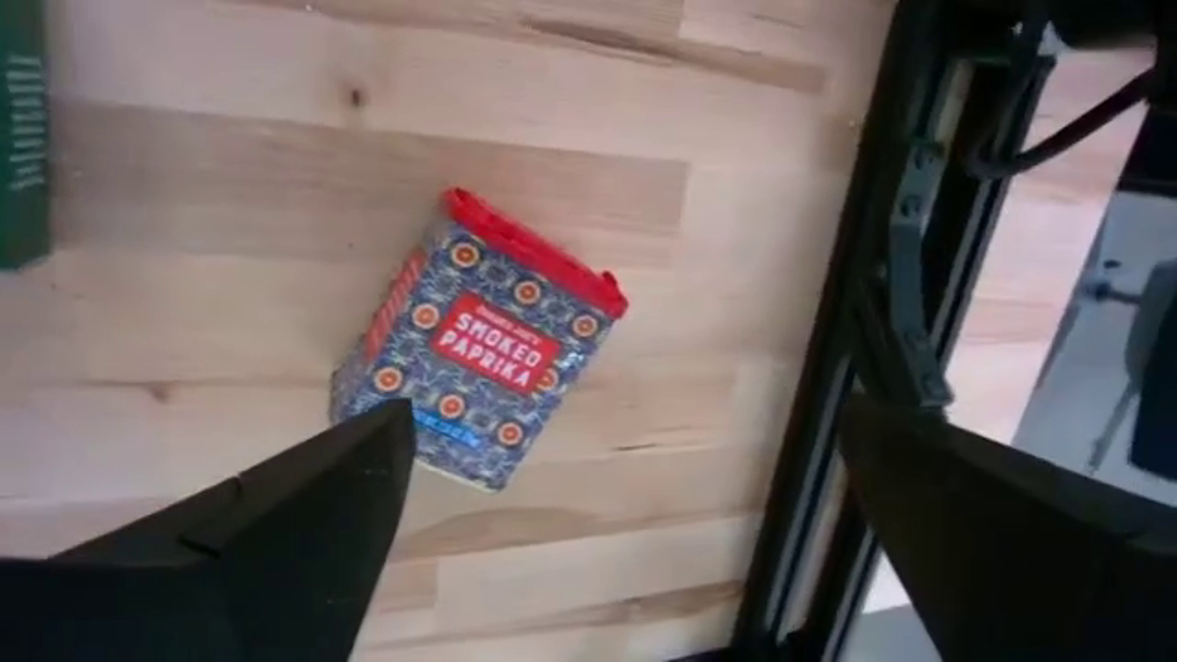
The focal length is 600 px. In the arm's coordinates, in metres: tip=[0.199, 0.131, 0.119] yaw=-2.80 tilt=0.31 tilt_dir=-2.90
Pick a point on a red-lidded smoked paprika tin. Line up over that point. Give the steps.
Red-lidded smoked paprika tin: at (482, 341)
Going straight down, the gripper lands at: (536, 285)
Gap right in the image ≈ -0.017 m
Gap up in the image ≈ -0.017 m
Image right, in the arm's axes = (cos(yaw), sin(yaw)) = (cos(-2.80), sin(-2.80)) = (-0.942, -0.335)
Image up, in the arm's axes = (-sin(yaw), cos(yaw)) = (0.335, -0.942)
Move = gap right × image right + gap up × image up = -0.017 × (-0.942, -0.335) + (-0.017) × (0.335, -0.942) = (0.010, 0.022) m
New position = tip + move = (0.199, 0.131) + (0.010, 0.022) = (0.209, 0.153) m
Distance to move = √(0.010² + 0.022²) = 0.024 m
Lined up already (within 0.02 m)? 0.024 ≥ 0.02, so no
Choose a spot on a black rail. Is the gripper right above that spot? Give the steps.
Black rail: at (865, 276)
Going straight down, the gripper lands at: (536, 285)
Gap right in the image ≈ 0.150 m
Gap up in the image ≈ -0.019 m
Image right, in the arm's axes = (cos(yaw), sin(yaw)) = (cos(-2.80), sin(-2.80)) = (-0.942, -0.335)
Image up, in the arm's axes = (-sin(yaw), cos(yaw)) = (0.335, -0.942)
Move = gap right × image right + gap up × image up = 0.150 × (-0.942, -0.335) + (-0.019) × (0.335, -0.942) = (-0.148, -0.032) m
New position = tip + move = (0.199, 0.131) + (-0.148, -0.032) = (0.051, 0.099) m
Distance to move = √((-0.148)² + (-0.032)²) = 0.151 m
Lined up (within 0.02 m)? 0.151 ≥ 0.02, so no
